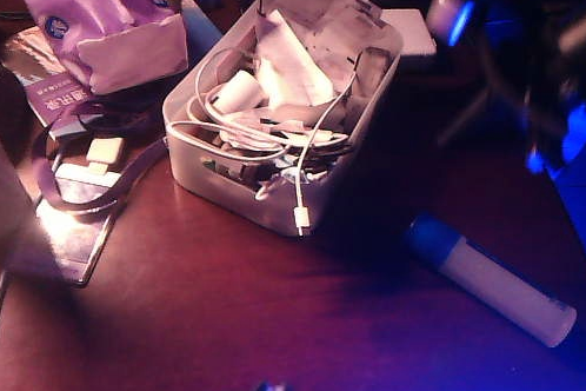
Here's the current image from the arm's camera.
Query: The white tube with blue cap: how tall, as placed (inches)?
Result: It stands 1.4 inches high.
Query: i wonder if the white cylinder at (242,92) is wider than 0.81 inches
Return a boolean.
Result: true
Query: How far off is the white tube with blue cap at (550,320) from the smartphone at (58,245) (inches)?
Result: The distance is about 16.0 inches.
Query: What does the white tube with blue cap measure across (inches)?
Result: 1.3 inches wide.
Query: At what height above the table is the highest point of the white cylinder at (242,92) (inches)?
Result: It reaches 2.8 inches.
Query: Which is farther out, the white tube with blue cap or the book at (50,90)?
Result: The book is further.
